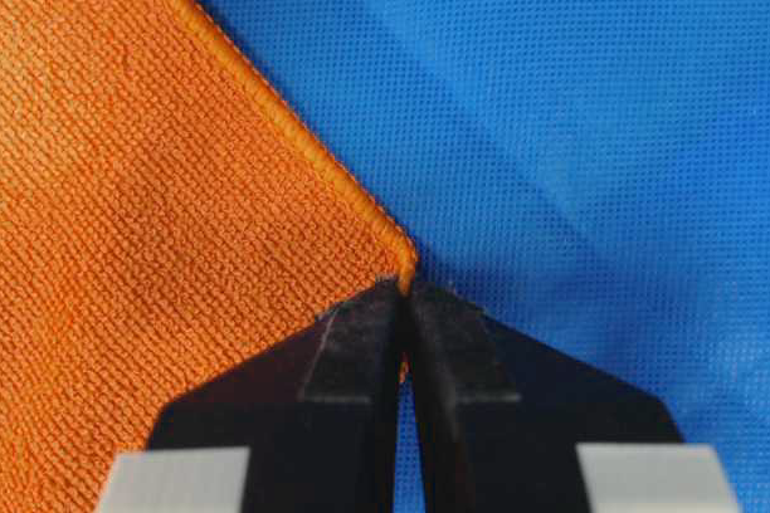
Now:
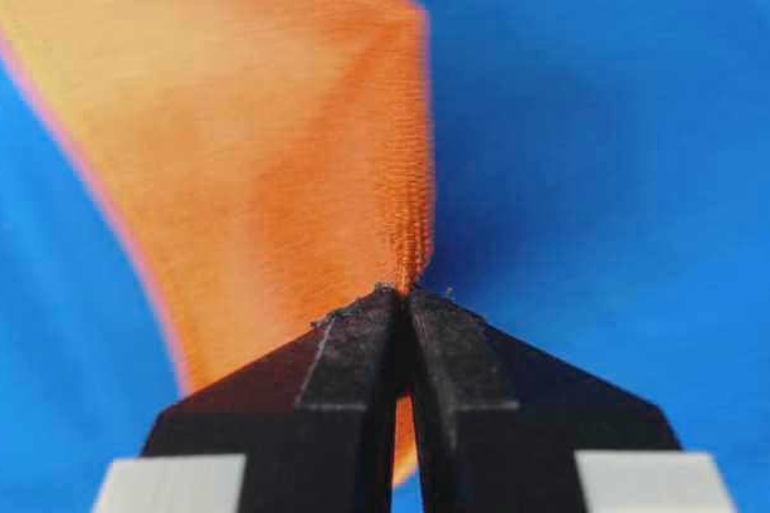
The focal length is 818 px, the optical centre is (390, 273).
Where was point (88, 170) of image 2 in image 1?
out of view
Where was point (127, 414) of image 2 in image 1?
out of view
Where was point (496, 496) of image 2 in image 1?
on the gripper
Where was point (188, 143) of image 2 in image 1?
out of view
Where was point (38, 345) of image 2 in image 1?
out of view
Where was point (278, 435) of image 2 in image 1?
on the gripper
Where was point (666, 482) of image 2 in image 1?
on the gripper
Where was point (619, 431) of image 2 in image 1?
on the gripper
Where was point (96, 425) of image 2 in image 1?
out of view
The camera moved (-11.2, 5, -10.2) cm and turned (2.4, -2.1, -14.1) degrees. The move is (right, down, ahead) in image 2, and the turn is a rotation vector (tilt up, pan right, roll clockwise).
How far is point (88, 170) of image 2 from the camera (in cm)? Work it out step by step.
Match in image 1: out of view, so can't triangulate
Depth by eye ~ 27.6 cm
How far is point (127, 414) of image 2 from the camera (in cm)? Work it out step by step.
Match in image 1: out of view, so can't triangulate
Depth by eye ~ 28.1 cm
